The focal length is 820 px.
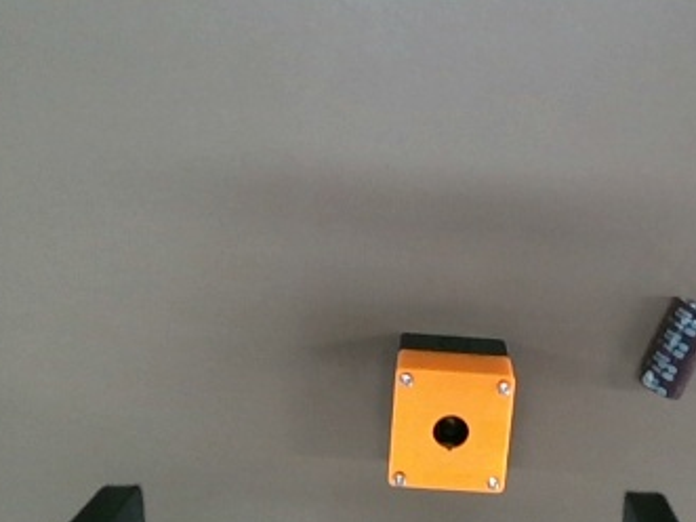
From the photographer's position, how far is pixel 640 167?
50.2cm

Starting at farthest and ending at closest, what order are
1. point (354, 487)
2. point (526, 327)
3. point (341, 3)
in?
1. point (354, 487)
2. point (526, 327)
3. point (341, 3)

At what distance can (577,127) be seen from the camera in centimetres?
50.0

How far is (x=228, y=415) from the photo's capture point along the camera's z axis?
577 mm

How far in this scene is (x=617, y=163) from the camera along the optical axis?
50.3cm

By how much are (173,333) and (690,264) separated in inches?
13.67

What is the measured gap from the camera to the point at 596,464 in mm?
559

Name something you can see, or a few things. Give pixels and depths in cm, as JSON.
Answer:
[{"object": "cube", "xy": [453, 413], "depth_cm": 48.9}]

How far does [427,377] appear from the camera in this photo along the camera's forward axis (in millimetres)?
488

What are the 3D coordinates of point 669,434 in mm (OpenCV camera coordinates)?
(223, 120, 548)

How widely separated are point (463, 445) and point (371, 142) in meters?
0.196

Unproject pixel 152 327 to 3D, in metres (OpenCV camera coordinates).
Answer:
(-0.129, 0.043, 0.565)

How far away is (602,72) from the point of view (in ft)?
1.604

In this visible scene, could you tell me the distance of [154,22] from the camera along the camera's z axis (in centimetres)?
51.1

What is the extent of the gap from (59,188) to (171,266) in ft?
0.282

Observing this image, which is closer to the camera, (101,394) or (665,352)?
(665,352)

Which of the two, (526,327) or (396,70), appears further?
(526,327)

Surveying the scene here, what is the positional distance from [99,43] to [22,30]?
0.159 ft
